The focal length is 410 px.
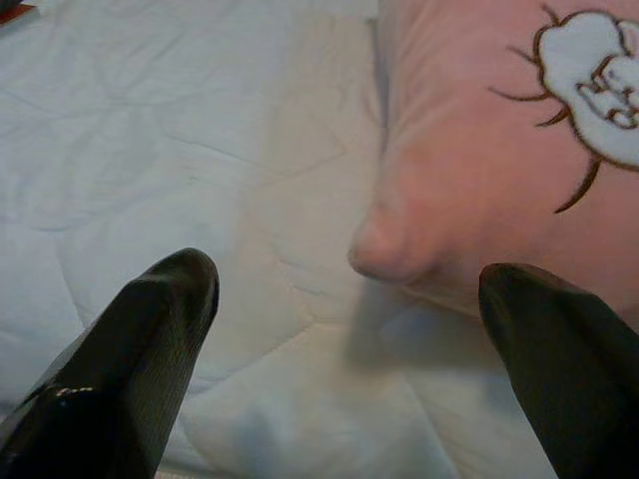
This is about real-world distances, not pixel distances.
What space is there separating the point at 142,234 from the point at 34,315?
7.0cm

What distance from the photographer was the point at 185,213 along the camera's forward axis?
261 mm

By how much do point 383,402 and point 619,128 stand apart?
0.167 m

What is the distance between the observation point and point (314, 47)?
16.61 inches

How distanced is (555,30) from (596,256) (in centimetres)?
10.7

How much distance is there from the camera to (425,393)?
219mm

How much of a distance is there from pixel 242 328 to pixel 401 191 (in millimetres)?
123

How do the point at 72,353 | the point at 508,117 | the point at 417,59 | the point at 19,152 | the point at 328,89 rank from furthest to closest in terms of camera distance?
the point at 328,89, the point at 19,152, the point at 417,59, the point at 508,117, the point at 72,353

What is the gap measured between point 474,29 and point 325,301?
0.524 feet

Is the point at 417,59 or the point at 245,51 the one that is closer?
the point at 417,59

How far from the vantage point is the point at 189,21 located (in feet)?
1.406

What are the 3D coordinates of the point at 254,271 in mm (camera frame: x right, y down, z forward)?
(-38, 21, 243)

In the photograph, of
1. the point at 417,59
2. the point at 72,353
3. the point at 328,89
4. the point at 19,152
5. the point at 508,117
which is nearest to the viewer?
the point at 72,353

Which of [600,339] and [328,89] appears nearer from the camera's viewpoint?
[600,339]

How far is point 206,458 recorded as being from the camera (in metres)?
0.221

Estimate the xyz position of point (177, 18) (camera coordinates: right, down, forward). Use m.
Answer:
(-0.148, -0.230, 0.429)

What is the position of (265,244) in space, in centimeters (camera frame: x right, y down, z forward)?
(-3.3, 0.5, 25.3)

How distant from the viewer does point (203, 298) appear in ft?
0.300

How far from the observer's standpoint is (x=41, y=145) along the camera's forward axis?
0.283 meters

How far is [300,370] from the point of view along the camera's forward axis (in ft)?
0.727

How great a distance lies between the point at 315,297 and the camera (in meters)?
0.238

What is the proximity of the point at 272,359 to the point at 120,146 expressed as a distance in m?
0.189

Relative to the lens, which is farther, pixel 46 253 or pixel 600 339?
pixel 46 253
